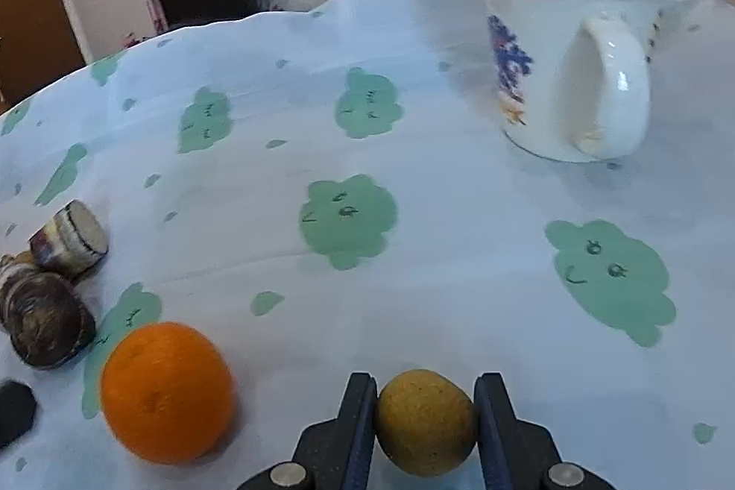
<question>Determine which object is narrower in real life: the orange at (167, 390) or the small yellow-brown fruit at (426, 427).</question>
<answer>small yellow-brown fruit</answer>
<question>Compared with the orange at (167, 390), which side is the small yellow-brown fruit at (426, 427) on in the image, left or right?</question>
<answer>right</answer>
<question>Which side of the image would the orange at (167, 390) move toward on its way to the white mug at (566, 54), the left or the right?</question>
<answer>right</answer>
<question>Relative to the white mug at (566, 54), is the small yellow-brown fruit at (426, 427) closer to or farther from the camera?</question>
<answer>closer</answer>
